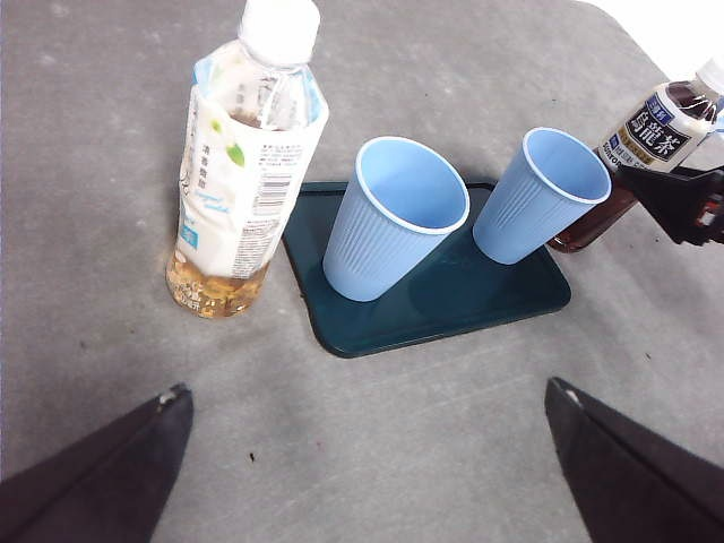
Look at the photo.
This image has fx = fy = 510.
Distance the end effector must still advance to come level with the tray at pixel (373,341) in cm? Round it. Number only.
24
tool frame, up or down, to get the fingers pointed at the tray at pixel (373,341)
down
